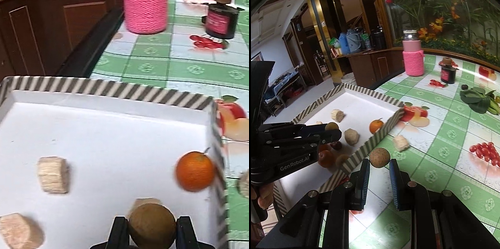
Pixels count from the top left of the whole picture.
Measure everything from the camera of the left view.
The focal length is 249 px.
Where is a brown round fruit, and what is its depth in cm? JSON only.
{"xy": [152, 227], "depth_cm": 11.0}
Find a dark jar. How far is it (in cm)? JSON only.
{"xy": [221, 19], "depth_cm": 36.6}
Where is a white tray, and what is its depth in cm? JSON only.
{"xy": [99, 134], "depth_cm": 23.1}
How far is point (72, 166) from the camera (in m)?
0.21
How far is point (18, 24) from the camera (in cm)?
102.7
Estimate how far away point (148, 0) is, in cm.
34.0
